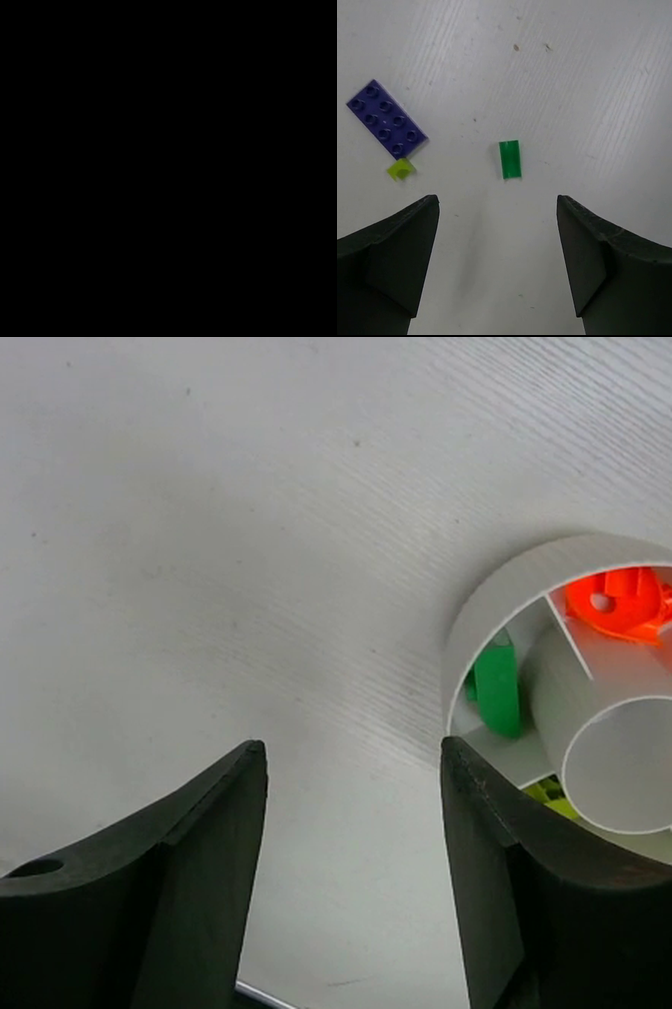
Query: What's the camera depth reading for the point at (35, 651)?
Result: 36.9 cm.
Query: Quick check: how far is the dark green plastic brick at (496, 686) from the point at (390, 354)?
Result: Somewhere around 16.5 cm.
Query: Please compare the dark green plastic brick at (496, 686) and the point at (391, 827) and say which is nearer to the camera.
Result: The dark green plastic brick at (496, 686), it seems.
